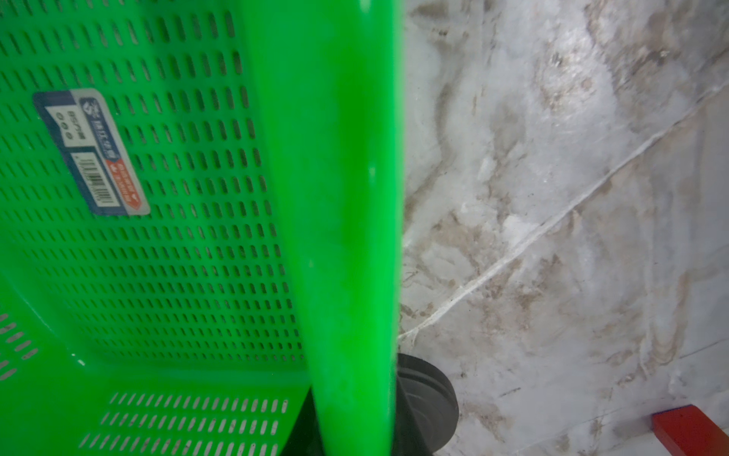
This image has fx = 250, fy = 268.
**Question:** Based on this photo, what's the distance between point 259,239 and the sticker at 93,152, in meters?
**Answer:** Approximately 0.082 meters.

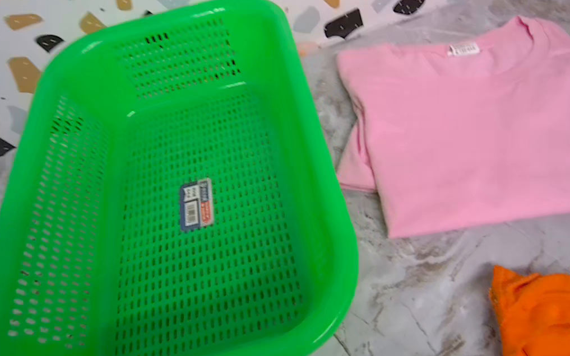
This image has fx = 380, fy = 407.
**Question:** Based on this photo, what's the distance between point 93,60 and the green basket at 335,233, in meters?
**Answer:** Approximately 0.329 meters.

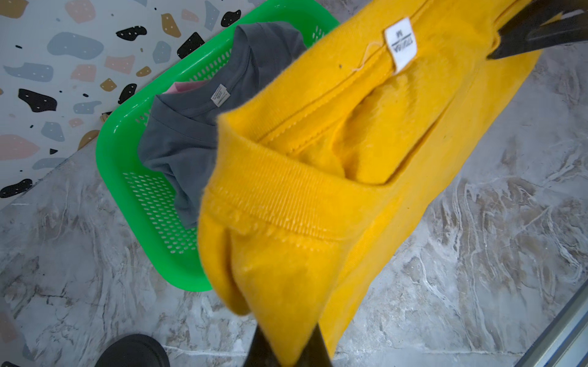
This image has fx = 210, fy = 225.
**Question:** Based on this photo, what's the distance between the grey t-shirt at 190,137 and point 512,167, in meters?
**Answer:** Approximately 0.510 meters.

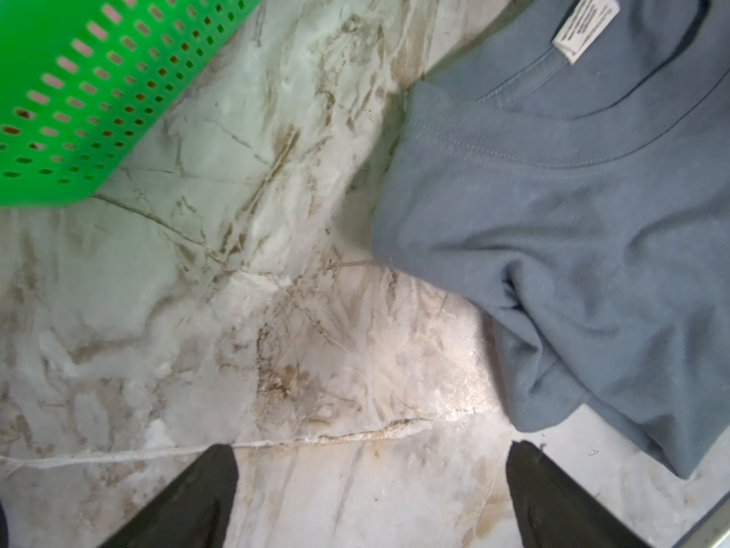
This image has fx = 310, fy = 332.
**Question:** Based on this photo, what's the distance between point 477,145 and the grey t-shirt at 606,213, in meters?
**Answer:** Approximately 0.076 meters.

